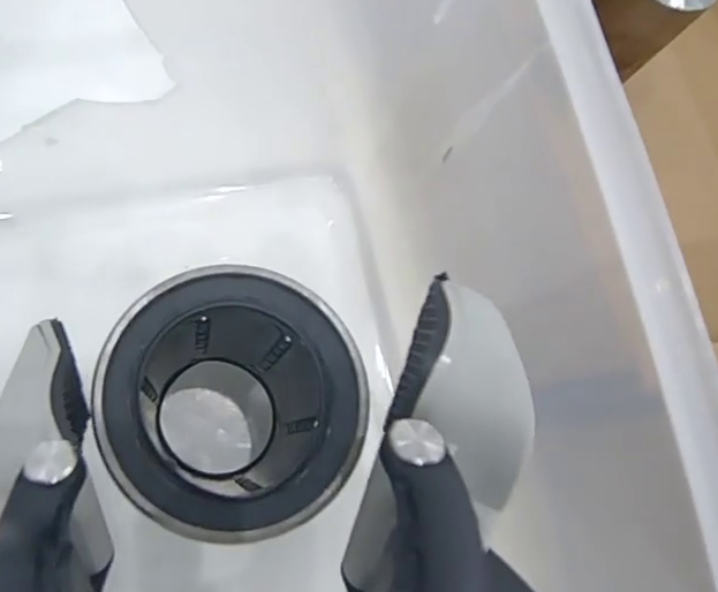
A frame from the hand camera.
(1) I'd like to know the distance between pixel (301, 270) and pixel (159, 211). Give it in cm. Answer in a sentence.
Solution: A straight line from pixel (301, 270) to pixel (159, 211) would be 5.1 centimetres long.
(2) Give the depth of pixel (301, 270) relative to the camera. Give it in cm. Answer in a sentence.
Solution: The distance from the camera to pixel (301, 270) is 18.5 centimetres.
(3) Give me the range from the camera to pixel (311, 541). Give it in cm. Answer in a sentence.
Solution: The distance from the camera to pixel (311, 541) is 16.2 centimetres.
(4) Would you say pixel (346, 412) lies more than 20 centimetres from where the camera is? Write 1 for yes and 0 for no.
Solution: 0
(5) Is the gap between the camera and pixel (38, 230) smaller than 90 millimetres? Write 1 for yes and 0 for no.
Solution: 0
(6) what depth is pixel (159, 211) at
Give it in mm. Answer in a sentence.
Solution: In this image, the depth of pixel (159, 211) is roughly 177 millimetres.
